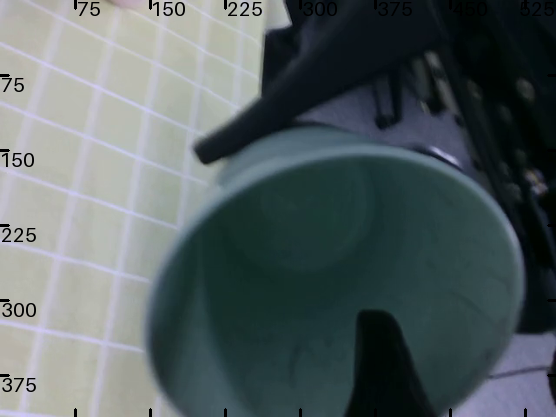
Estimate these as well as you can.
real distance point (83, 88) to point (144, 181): 6.0 cm
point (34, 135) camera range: 27.1 cm
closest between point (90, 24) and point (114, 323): point (114, 323)
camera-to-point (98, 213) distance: 27.7 cm
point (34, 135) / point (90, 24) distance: 8.0 cm
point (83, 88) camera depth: 29.3 cm
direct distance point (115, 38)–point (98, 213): 10.9 cm
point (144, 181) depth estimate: 29.7 cm
